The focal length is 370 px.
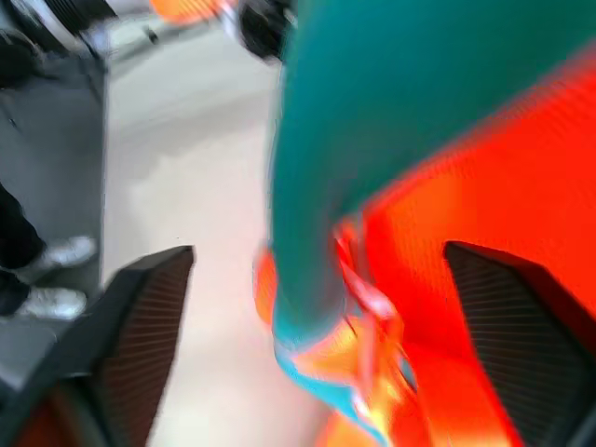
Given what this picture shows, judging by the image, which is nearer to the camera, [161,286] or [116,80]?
[161,286]

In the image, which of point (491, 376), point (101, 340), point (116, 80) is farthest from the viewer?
point (116, 80)

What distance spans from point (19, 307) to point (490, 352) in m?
1.087

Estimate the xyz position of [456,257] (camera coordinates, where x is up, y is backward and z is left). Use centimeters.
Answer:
(-0.9, -9.9, -4.4)

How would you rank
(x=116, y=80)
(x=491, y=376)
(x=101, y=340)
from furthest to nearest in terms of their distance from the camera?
1. (x=116, y=80)
2. (x=491, y=376)
3. (x=101, y=340)

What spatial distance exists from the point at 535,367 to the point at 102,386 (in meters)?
0.075

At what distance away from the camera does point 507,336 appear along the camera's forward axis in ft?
0.249

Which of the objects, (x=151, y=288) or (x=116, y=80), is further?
(x=116, y=80)

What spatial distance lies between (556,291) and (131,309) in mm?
79

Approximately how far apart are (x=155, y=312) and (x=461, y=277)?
0.076 metres

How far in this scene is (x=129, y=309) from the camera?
64 millimetres

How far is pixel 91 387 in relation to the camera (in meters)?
0.054

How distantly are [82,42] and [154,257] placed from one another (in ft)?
1.052

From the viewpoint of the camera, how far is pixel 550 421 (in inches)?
2.53

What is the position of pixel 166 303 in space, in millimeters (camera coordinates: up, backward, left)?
(-18, -82, 28)

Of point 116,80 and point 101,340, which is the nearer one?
point 101,340

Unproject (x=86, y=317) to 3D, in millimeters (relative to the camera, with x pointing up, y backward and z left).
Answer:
(-16, -63, 36)

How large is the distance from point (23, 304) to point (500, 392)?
3.565 ft

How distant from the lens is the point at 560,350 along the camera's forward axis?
0.062 metres

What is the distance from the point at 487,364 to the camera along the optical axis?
8.2cm

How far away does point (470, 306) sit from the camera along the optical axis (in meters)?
0.091

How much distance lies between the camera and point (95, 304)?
0.066 m

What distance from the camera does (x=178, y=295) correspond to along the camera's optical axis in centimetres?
9.0
